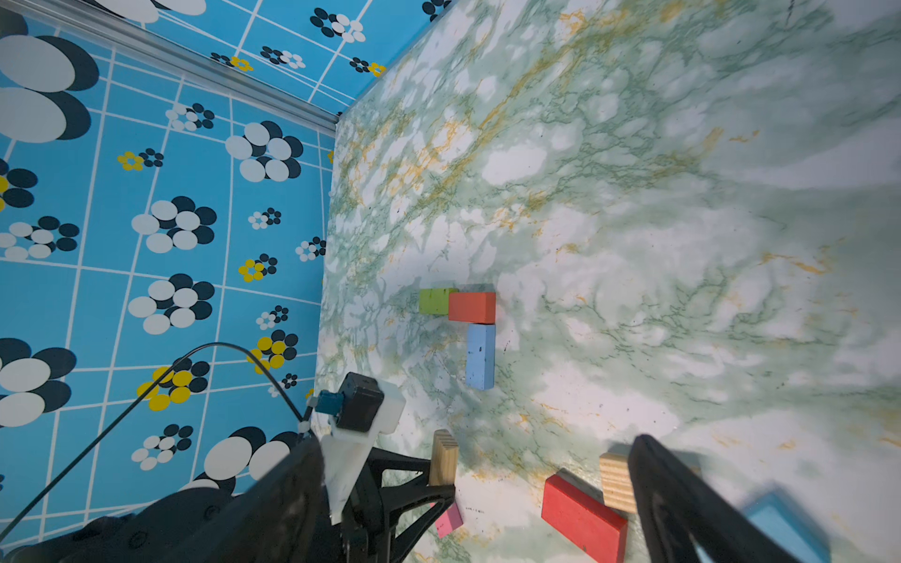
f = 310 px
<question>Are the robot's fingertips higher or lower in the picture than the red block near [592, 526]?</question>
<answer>higher</answer>
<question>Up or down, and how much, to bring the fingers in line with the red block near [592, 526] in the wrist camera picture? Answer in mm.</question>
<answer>down: 152</answer>
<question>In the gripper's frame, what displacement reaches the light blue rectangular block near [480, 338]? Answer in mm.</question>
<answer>right: 11, down: 102, forward: 188</answer>
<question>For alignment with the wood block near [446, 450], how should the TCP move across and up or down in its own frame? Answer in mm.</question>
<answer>left: 21, down: 174</answer>
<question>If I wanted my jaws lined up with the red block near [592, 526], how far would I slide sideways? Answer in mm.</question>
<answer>right: 84</answer>
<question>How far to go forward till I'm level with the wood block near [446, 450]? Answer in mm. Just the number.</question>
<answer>127</answer>
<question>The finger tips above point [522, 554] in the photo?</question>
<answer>yes</answer>
